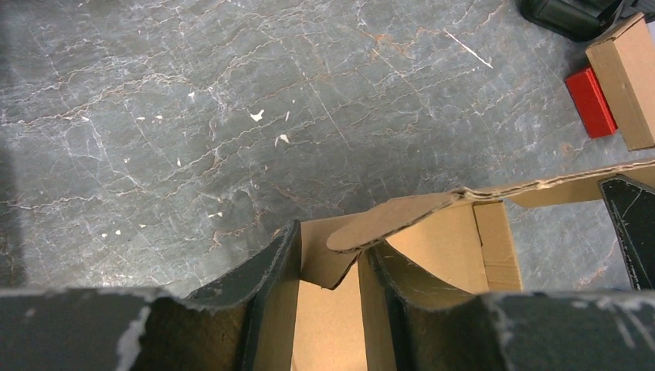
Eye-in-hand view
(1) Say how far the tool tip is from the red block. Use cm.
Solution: 39.2
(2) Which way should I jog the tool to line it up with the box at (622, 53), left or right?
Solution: right
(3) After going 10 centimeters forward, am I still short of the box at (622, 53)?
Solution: yes
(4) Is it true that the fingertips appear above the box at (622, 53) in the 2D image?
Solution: no
